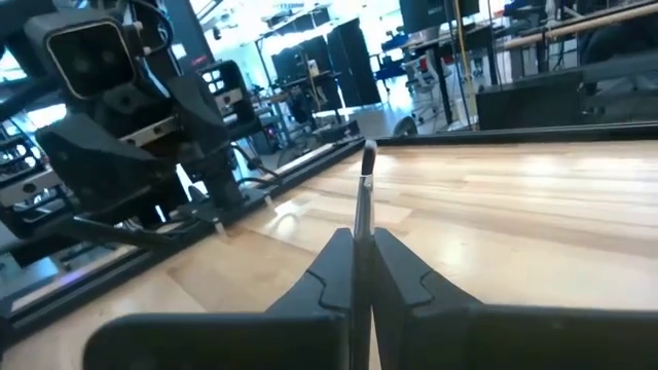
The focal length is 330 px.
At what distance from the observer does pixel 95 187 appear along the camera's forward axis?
0.676 feet

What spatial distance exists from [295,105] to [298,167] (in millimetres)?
4195

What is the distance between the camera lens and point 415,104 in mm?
4385

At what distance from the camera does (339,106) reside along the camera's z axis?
486.8 cm

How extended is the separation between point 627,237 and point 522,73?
8.839 ft

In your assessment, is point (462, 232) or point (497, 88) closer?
point (462, 232)

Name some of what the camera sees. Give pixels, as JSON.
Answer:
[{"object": "brush", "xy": [361, 200]}]

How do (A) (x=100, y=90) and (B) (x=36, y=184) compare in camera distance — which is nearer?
(B) (x=36, y=184)

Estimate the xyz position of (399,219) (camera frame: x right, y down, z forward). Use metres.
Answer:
(0.096, 0.042, 0.441)

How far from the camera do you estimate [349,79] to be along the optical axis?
477.2 centimetres

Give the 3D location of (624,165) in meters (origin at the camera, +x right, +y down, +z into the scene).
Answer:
(0.360, -0.026, 0.399)

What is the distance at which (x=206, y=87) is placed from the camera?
0.803 feet

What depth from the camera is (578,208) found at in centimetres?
34.9

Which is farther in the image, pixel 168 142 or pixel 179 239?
pixel 179 239

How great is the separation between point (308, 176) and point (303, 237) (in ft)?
0.89

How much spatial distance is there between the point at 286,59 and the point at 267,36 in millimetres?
486

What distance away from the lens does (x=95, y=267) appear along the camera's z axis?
21.19 inches

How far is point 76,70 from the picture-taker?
217mm
